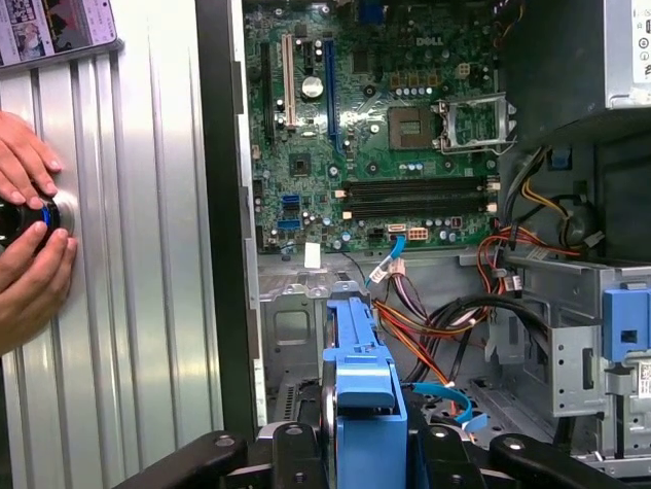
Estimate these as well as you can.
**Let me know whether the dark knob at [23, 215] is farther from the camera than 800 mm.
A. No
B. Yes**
A

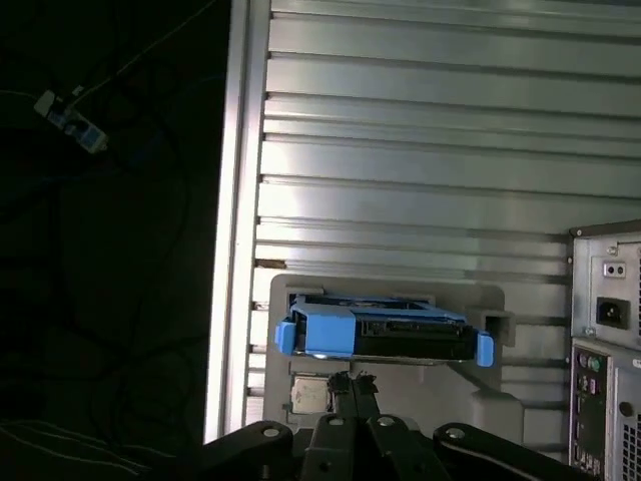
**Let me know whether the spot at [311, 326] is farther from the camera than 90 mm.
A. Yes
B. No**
A

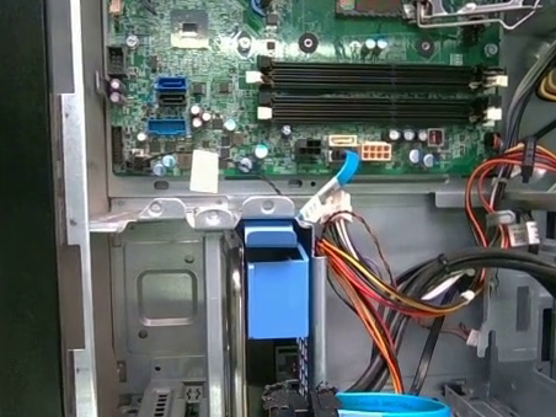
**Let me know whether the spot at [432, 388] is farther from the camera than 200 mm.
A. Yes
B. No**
A

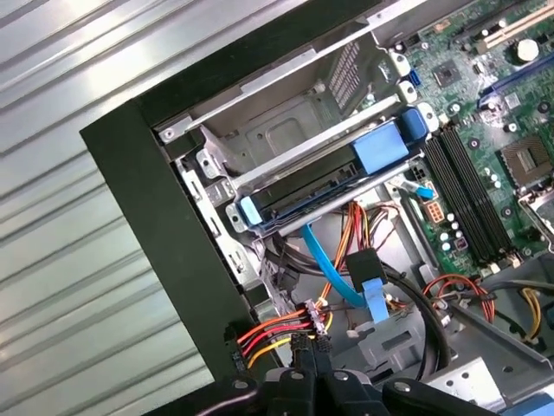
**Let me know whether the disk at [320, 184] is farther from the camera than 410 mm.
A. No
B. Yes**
A

